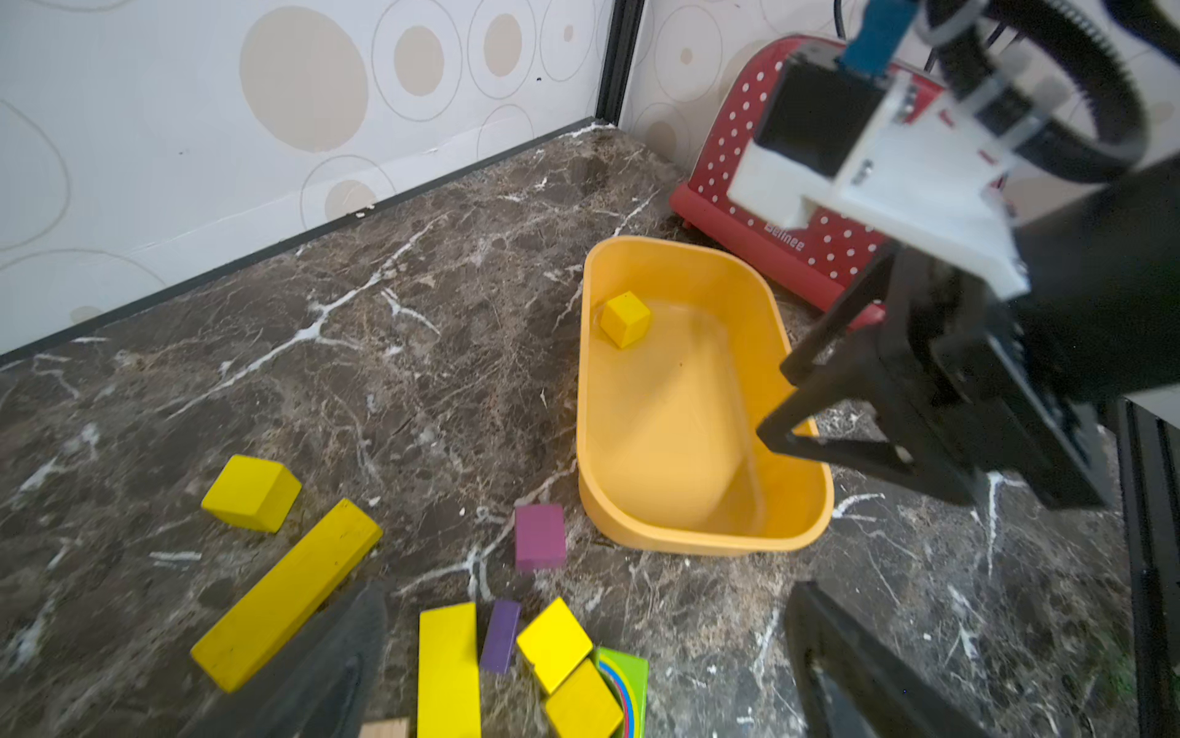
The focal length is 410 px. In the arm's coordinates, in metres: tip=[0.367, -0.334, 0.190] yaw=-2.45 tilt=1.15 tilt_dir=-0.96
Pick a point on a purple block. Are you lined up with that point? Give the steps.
Purple block: pixel (506, 613)
Going straight down, the gripper lands at: (540, 666)
Error right in the picture: about -0.020 m
Error up in the picture: about 0.022 m
Picture right, in the arm's axes = (cos(yaw), sin(yaw)) = (cos(-2.45), sin(-2.45)) = (-0.770, -0.638)
Picture up, in the arm's axes = (-sin(yaw), cos(yaw)) = (0.638, -0.770)
Move = error right * picture right + error up * picture up = -0.020 * (-0.770, -0.638) + 0.022 * (0.638, -0.770) = (0.029, -0.004) m
Target = tip + move = (0.367, -0.334) + (0.029, -0.004) = (0.396, -0.338) m
Distance to move = sqrt(0.029^2 + (-0.004)^2) = 0.029 m
Lined up (within 0.02 m)? 0.029 >= 0.02, so no
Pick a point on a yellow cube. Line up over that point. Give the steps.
Yellow cube: pixel (255, 488)
Going straight down, the gripper lands at: (540, 666)
Error right in the picture: about -0.166 m
Error up in the picture: about 0.077 m
Picture right, in the arm's axes = (cos(yaw), sin(yaw)) = (cos(-2.45), sin(-2.45)) = (-0.770, -0.638)
Picture up, in the arm's axes = (-sin(yaw), cos(yaw)) = (0.638, -0.770)
Move = error right * picture right + error up * picture up = -0.166 * (-0.770, -0.638) + 0.077 * (0.638, -0.770) = (0.177, 0.047) m
Target = tip + move = (0.367, -0.334) + (0.177, 0.047) = (0.544, -0.287) m
Distance to move = sqrt(0.177^2 + 0.047^2) = 0.183 m
Lined up before the move (within 0.02 m)? 0.183 >= 0.02, so no
